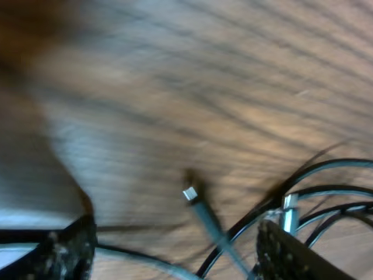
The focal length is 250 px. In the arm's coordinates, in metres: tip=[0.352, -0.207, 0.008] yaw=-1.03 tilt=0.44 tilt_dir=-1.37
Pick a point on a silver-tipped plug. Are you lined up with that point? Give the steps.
Silver-tipped plug: at (191, 194)
Going straight down, the gripper lands at: (162, 198)
Error right in the image ≈ 0.014 m
Error up in the image ≈ -0.002 m
Image right, in the arm's axes = (cos(yaw), sin(yaw)) = (cos(-1.03), sin(-1.03)) = (0.515, -0.857)
Image up, in the arm's axes = (-sin(yaw), cos(yaw)) = (0.857, 0.515)
Move = error right * image right + error up * image up = 0.014 * (0.515, -0.857) + (-0.002) * (0.857, 0.515) = (0.005, -0.013) m
New position = tip + move = (0.352, -0.207) + (0.005, -0.013) = (0.357, -0.220) m
Distance to move = sqrt(0.005^2 + (-0.013)^2) = 0.014 m
Lined up (within 0.02 m)? 0.014 < 0.02, so yes
